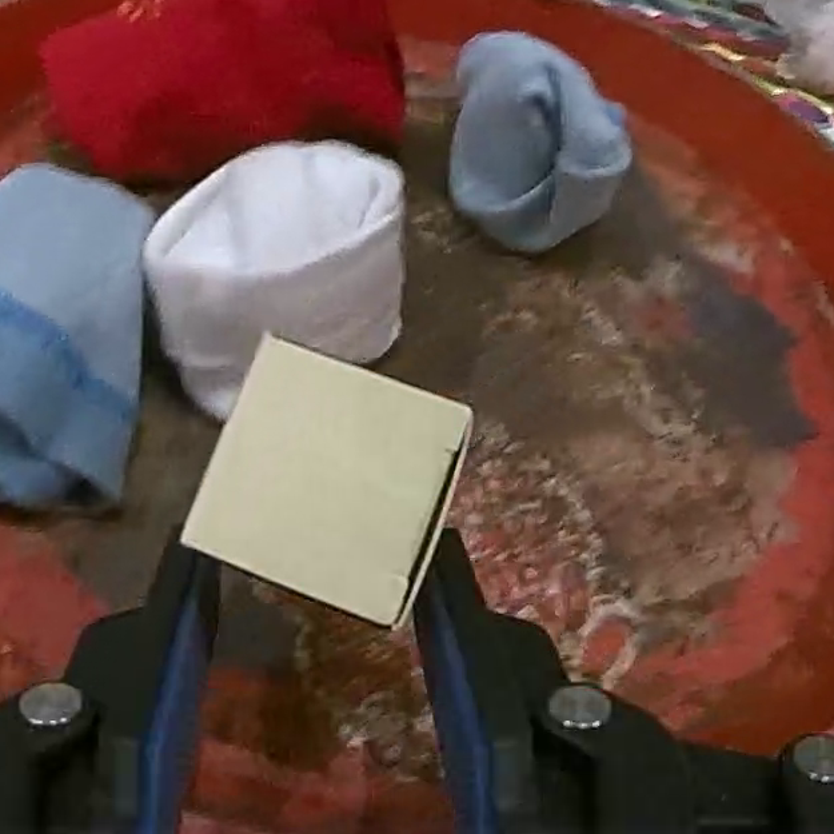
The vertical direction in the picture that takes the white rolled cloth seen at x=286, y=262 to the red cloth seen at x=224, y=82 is up.
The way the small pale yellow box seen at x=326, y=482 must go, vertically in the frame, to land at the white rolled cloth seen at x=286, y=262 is up.
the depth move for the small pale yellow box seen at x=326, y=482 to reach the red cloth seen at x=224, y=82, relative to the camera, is farther
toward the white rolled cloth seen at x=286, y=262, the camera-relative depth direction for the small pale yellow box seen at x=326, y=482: farther
